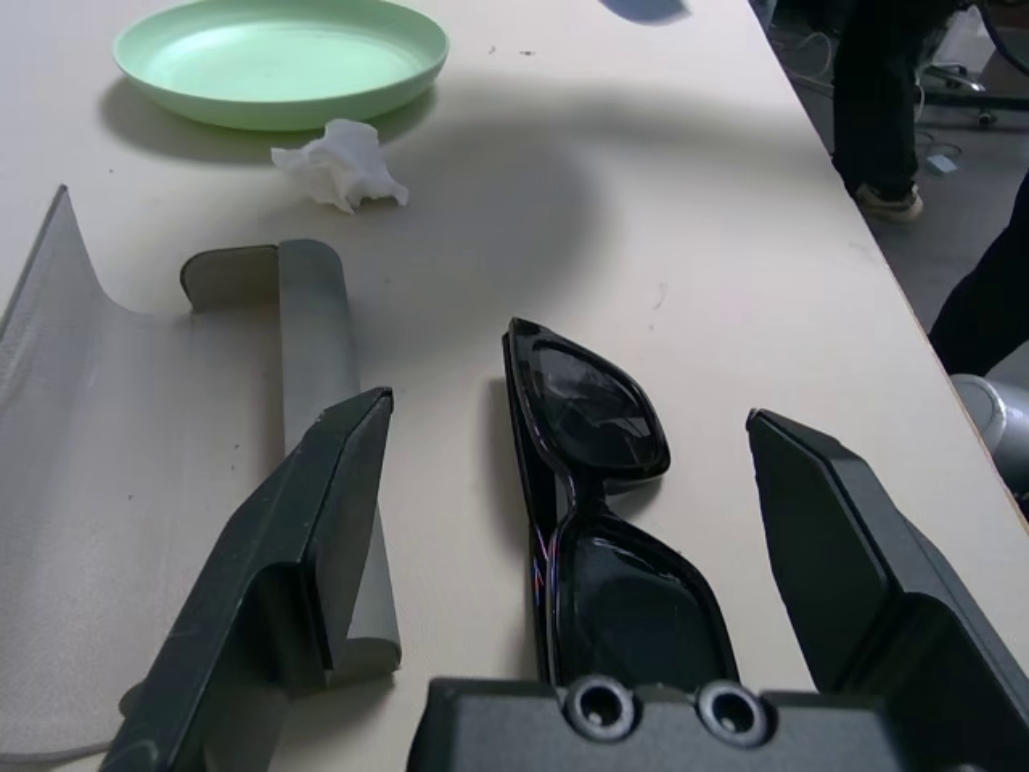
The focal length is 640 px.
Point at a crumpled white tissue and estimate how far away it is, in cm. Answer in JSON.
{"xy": [341, 166], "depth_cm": 28.2}
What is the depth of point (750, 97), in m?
0.42
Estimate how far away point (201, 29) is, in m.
0.41
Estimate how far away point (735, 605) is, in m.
0.17
